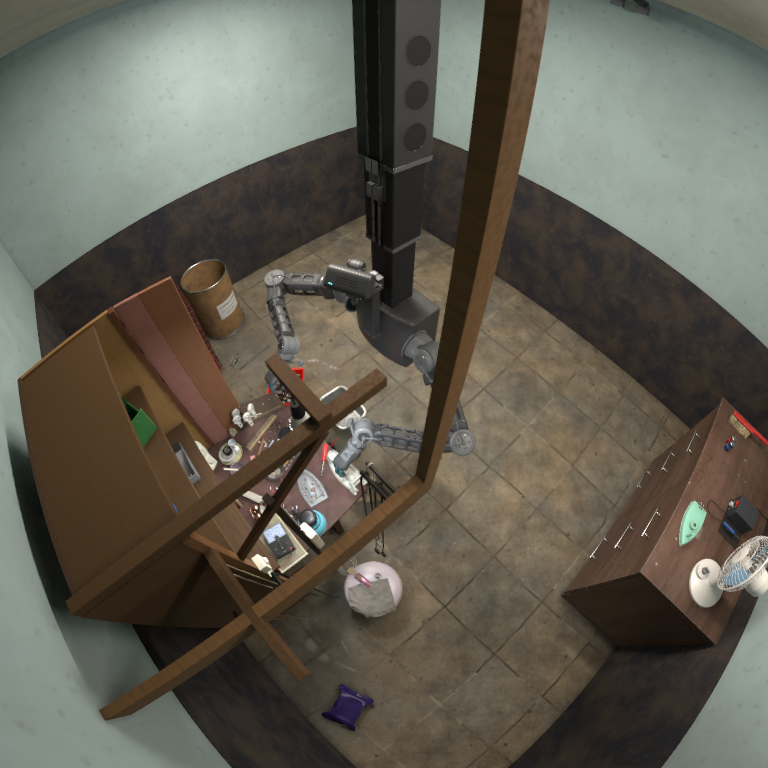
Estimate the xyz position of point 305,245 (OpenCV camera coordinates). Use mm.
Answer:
(-741, -1307, 3551)

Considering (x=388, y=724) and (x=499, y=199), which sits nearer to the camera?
(x=499, y=199)

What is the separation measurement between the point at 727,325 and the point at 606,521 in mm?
1476

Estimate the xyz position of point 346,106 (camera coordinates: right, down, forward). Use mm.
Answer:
(-314, -2323, 2760)

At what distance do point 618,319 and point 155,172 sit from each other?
342.7 cm

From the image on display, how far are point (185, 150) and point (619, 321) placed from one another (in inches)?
130.42

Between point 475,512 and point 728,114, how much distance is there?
2.663 metres

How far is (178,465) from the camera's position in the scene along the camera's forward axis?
1133 millimetres

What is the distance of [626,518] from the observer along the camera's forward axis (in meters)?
1.880

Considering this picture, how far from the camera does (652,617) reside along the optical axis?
1.262 meters

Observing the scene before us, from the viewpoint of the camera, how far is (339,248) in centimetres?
351.3

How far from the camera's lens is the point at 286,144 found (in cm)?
267.9

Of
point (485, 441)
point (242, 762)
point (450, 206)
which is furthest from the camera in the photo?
point (450, 206)

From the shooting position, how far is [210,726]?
85.2 centimetres

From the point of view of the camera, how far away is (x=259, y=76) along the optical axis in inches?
82.97

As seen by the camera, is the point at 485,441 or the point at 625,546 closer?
the point at 625,546

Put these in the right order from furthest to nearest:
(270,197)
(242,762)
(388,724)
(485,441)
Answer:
1. (270,197)
2. (485,441)
3. (388,724)
4. (242,762)

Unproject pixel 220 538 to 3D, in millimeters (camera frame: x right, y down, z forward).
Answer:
(-467, 441, 1013)

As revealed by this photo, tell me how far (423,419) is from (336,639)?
4.721 feet

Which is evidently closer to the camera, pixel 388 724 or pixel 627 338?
pixel 388 724

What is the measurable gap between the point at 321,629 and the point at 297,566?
382 mm

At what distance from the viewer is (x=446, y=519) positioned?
2177mm

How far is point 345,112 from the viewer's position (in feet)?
9.187
